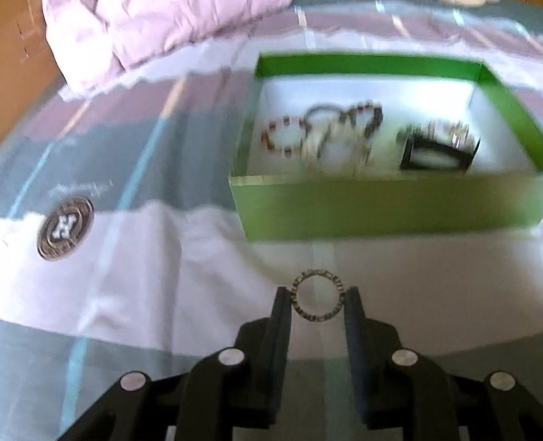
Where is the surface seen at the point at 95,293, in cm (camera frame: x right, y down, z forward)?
(-15.7, 6.3, 25.0)

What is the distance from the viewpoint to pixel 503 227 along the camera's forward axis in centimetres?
23.5

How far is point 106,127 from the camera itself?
408 mm

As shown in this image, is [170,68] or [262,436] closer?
[262,436]

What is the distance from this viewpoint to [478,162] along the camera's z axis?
11.36 inches

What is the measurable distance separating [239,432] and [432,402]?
6.37 inches

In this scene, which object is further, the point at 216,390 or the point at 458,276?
the point at 458,276

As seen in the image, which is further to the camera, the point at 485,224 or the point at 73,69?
the point at 73,69

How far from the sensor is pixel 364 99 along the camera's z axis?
36.0 cm

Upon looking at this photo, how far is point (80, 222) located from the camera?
0.303 metres

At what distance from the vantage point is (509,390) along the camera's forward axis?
0.179 ft

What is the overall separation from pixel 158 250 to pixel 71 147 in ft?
0.866

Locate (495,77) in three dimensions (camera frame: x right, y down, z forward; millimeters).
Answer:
(247, -163, 274)

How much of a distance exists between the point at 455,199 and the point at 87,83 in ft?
1.966

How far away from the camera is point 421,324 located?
8.00 inches

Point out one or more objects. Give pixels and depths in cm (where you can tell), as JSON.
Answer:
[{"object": "open green box", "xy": [395, 207], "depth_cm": 22.0}, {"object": "pink quilt", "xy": [158, 1], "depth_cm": 49.6}, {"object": "small studded ring-shaped bangle", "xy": [318, 294]}]

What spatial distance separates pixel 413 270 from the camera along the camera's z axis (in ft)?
0.753

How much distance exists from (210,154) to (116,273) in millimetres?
157
